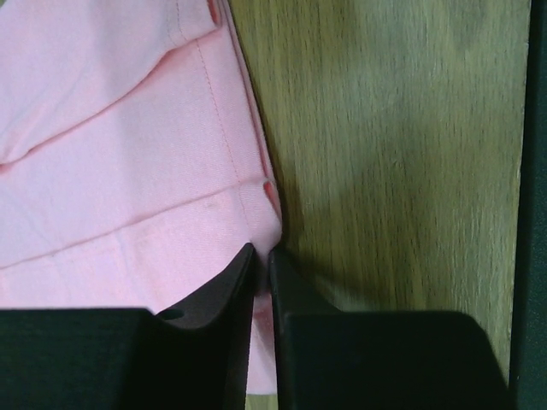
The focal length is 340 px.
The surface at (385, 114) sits 121mm from the camera.
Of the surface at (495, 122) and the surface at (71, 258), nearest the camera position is the surface at (495, 122).
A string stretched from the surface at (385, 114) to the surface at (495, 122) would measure 35mm.
